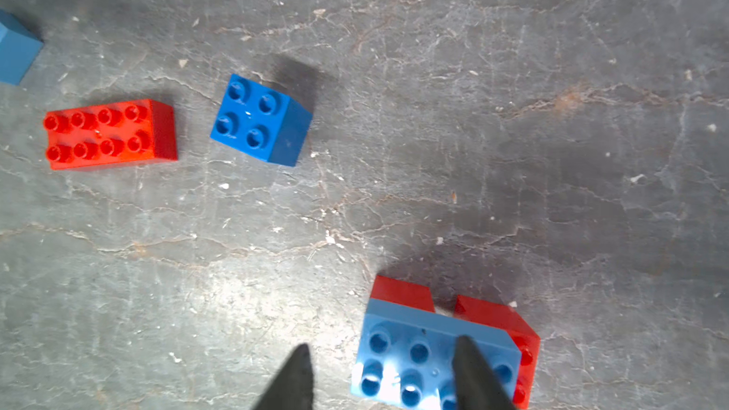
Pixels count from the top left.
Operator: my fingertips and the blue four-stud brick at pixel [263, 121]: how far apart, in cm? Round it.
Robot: 12 centimeters.
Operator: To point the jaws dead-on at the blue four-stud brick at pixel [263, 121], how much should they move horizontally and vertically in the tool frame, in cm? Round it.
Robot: Left by 6 centimeters, up by 5 centimeters.
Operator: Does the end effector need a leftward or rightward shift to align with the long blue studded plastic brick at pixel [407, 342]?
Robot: Right.
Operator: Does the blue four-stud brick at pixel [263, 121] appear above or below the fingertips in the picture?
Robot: Above.
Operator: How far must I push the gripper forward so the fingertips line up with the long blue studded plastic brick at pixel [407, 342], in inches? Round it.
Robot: 1 inch.
